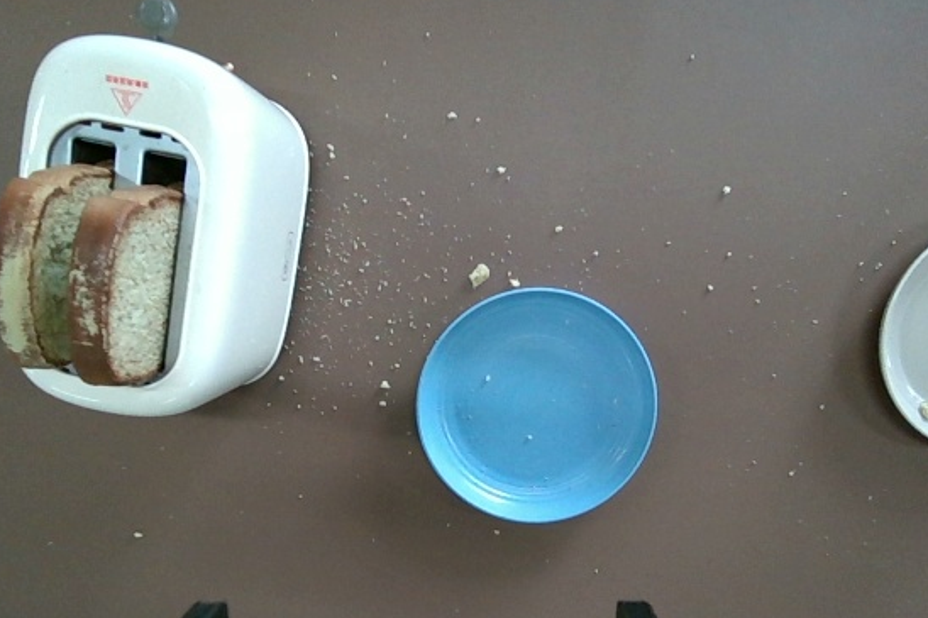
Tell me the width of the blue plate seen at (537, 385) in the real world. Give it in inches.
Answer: About 8 in
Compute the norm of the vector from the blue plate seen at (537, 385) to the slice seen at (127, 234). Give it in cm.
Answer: About 33 cm
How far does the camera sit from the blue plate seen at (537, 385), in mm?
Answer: About 553 mm
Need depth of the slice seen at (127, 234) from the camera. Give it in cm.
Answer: About 32 cm
